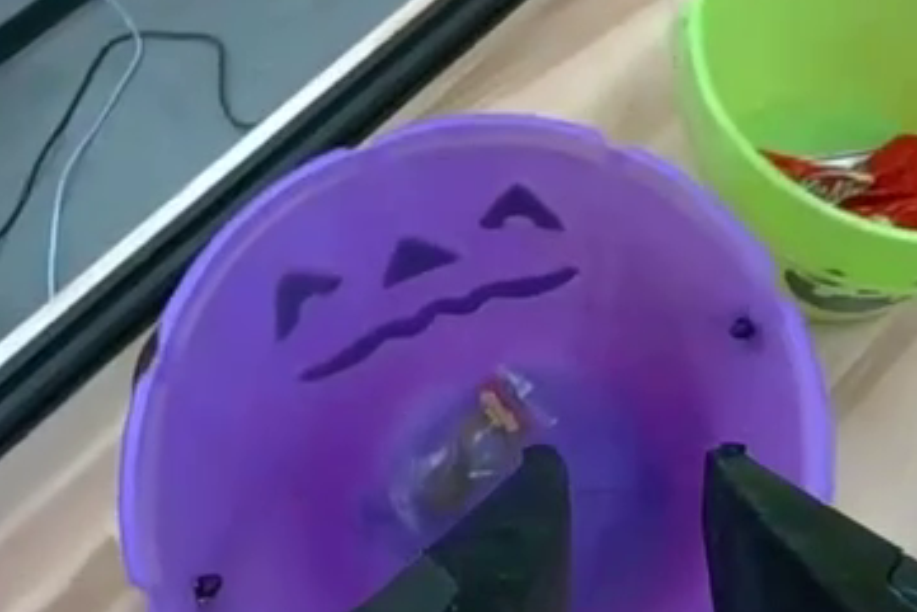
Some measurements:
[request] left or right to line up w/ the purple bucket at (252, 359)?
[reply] left
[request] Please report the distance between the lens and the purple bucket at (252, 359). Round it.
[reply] 25 centimetres
